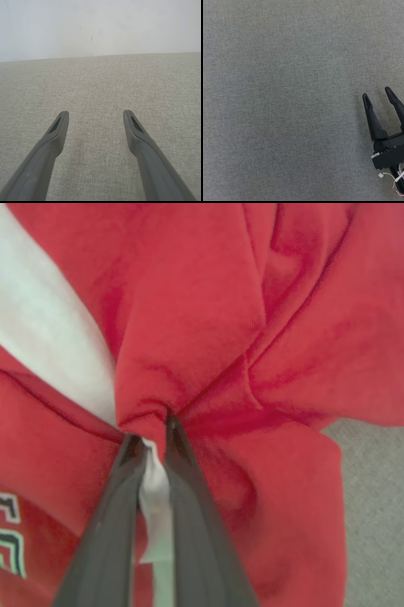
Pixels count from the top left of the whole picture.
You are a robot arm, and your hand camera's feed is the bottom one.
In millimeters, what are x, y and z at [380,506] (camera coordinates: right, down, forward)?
(83, 47, 138)

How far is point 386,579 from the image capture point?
0.136 meters

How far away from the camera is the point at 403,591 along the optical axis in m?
0.140

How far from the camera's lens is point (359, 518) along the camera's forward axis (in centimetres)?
13.1

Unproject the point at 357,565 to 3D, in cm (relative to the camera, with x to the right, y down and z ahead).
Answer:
(6.9, 7.2, 12.9)

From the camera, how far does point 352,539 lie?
129 millimetres

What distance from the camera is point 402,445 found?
14.8 cm

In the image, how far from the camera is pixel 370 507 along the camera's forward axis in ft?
0.443

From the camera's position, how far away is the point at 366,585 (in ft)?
0.428

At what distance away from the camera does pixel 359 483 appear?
13.3 cm

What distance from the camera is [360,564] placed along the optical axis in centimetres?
13.0
